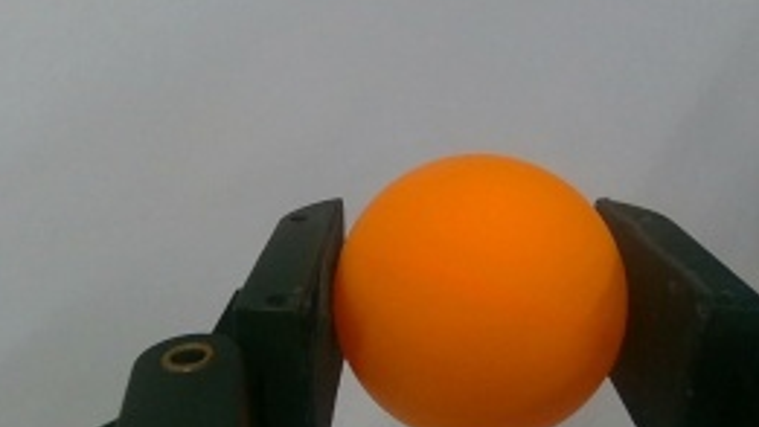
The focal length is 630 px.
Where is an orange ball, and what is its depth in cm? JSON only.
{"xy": [478, 300], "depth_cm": 8.1}
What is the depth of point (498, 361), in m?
0.08
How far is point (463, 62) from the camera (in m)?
0.25
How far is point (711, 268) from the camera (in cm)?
8.1
